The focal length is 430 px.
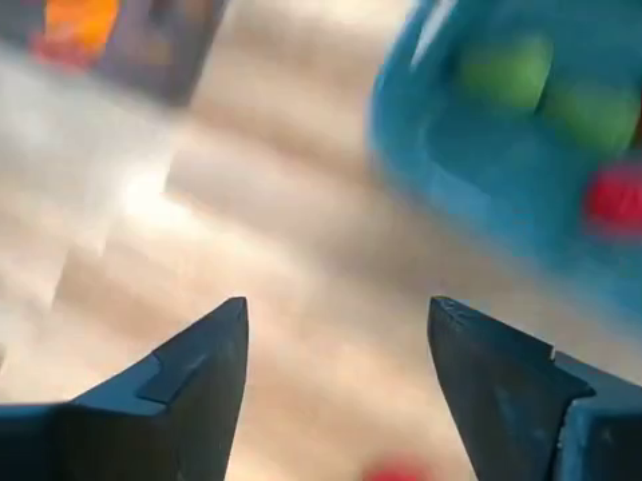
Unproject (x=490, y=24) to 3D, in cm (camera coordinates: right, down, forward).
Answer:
(8.2, -10.5, 21.1)

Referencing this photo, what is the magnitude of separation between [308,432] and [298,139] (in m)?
0.160

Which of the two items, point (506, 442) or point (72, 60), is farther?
point (72, 60)

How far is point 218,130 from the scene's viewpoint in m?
0.243

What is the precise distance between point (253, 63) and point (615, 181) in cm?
19.0

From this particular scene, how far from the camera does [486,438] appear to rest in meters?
0.081

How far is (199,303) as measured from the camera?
247 mm

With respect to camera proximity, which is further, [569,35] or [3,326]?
[3,326]

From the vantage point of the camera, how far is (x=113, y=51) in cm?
24.8

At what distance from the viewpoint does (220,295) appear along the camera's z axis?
0.245 m

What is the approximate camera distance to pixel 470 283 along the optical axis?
221 millimetres

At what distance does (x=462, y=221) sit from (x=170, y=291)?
0.546 feet

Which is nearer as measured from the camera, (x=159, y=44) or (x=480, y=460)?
(x=480, y=460)

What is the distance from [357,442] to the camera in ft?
0.762

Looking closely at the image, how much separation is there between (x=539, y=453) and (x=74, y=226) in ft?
0.890

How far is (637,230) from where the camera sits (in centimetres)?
19.6

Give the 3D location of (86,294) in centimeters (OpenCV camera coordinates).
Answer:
(-14.4, 3.3, 25.9)

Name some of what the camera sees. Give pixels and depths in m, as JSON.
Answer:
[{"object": "teal bin", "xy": [566, 161], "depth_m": 0.210}]
